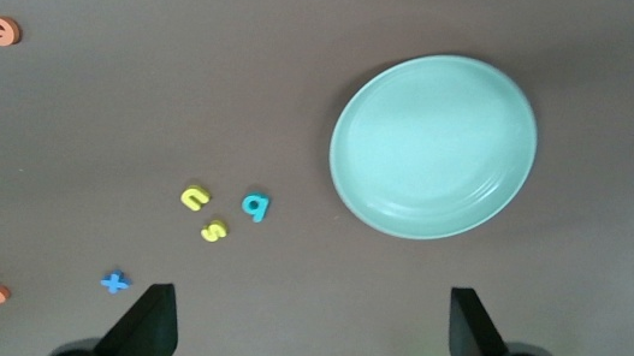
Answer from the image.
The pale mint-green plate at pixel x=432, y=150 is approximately 19.8 cm in width.
